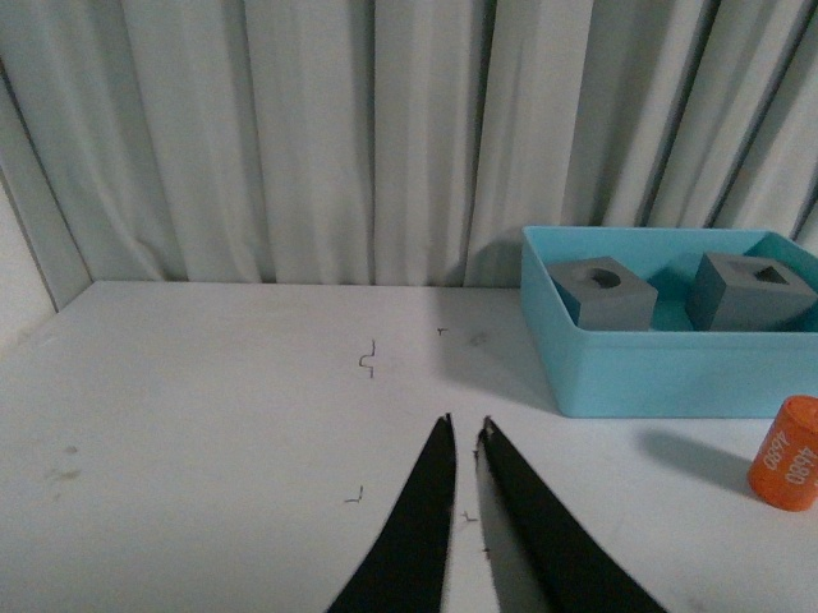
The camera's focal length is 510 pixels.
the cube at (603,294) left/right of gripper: right
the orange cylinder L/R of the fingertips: right
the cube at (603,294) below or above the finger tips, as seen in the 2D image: above
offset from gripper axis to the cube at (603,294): right 7 inches and down 6 inches
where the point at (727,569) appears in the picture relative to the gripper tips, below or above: below
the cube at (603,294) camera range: 20 inches
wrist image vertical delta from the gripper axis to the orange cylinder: down 9 inches
